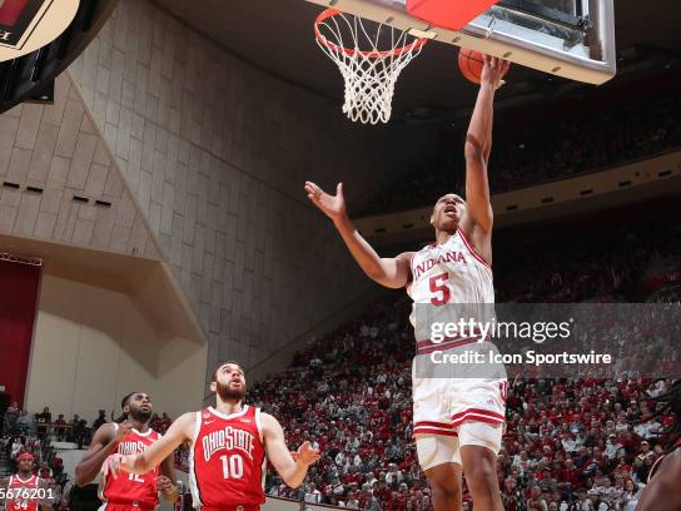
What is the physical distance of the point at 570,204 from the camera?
2446 centimetres

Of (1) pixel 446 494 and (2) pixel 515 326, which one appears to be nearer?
(1) pixel 446 494

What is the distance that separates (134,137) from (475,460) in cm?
1821

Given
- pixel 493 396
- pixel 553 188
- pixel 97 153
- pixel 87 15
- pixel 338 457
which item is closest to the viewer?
pixel 493 396

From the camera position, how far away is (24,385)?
22.5 meters

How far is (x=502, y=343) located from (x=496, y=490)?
15448mm

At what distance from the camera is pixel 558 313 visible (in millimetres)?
21153

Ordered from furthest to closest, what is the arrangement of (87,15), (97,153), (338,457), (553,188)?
(553,188) > (97,153) > (338,457) > (87,15)

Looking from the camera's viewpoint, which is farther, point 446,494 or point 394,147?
point 394,147

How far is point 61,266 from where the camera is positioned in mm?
23300

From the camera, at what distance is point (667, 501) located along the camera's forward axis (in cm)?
268

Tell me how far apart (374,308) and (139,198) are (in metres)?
8.77

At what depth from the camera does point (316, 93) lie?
89.0 feet

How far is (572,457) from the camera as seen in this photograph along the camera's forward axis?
13.1 meters

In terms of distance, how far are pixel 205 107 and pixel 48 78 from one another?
11.8 m

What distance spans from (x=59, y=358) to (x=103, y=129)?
6443 mm

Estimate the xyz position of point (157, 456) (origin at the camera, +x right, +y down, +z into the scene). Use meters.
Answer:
(-1.06, 1.16, 5.27)

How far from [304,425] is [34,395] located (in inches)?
292

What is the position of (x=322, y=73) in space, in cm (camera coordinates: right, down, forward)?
(-51, -513, 2558)

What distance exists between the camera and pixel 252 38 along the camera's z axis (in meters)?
23.5

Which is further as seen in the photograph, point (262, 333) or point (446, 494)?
point (262, 333)

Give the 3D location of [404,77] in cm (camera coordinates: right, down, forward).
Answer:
(177, -491, 2497)

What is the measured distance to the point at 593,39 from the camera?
5217 mm
